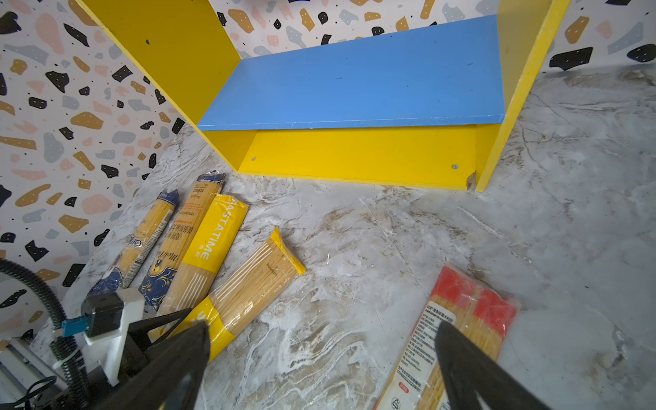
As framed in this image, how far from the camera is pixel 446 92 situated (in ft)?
0.958

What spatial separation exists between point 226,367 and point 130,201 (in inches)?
24.37

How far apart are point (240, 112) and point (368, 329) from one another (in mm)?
397

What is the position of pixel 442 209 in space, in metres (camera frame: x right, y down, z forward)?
(0.190, 0.010, 0.367)

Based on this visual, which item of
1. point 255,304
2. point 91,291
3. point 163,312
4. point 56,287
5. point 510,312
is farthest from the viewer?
point 56,287

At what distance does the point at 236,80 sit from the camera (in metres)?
0.486

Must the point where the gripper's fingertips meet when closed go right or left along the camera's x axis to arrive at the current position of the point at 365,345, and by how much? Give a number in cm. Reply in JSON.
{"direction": "right", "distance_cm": 5.8}

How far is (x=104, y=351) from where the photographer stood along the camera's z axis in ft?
0.824

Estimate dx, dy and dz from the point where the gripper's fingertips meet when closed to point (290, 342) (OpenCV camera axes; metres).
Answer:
(-0.047, 0.143, 0.245)

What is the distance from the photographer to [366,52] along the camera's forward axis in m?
0.388

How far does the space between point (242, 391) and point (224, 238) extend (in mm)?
233

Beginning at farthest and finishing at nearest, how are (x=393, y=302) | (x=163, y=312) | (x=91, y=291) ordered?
(x=91, y=291) → (x=163, y=312) → (x=393, y=302)

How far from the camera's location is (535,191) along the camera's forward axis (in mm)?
338

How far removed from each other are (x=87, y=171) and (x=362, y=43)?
754 millimetres

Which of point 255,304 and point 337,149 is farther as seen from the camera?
point 337,149

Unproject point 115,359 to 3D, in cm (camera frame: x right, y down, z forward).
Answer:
(-23.0, 16.3, 25.5)

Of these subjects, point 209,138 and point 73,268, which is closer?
point 209,138

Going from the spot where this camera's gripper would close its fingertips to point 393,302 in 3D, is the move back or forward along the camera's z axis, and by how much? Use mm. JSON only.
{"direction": "forward", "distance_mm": 229}

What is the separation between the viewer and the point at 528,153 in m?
0.369

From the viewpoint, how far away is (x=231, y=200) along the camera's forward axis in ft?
1.590

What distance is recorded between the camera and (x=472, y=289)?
278 millimetres

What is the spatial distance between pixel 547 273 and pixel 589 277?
0.040 m

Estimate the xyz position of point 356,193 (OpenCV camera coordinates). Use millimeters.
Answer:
(63, -16, 430)

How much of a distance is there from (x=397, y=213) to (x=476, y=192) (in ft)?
0.410

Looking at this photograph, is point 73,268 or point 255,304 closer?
point 255,304

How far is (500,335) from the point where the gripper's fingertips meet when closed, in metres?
0.266

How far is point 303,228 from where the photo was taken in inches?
16.83
